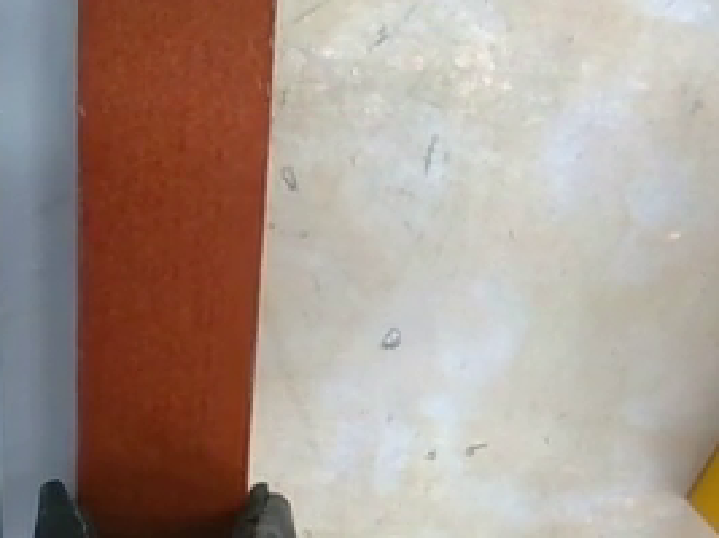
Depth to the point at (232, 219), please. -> 12 cm.
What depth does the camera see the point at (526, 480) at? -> 19 cm.
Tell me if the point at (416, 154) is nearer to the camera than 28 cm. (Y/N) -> Y.
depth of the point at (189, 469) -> 13 cm.
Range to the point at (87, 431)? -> 13 cm.
